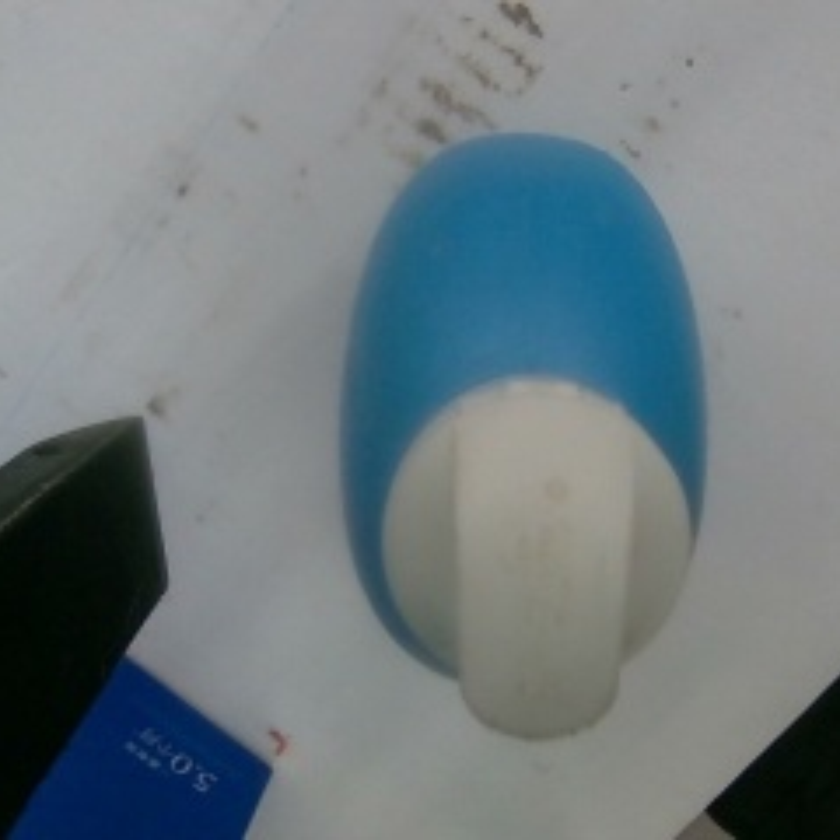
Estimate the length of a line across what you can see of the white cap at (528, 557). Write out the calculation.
Physical size ≈ 3.1 cm
Edge pixels: (434, 652), (647, 439)
Size in the image = sqrt((647 - 434)^2 + (652 - 439)^2) = 301 px
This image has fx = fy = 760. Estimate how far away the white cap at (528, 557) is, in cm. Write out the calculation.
Depth = focal length * physical size / size in the image = 760 * 3.1 / 301 = 7.8 cm
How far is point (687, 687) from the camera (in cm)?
28.6
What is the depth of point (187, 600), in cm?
28.4
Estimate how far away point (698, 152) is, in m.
0.250
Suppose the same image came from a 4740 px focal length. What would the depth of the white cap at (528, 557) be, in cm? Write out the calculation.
Depth = focal length * physical size / size in the image = 4740 * 3.1 / 301 = 48.8 cm
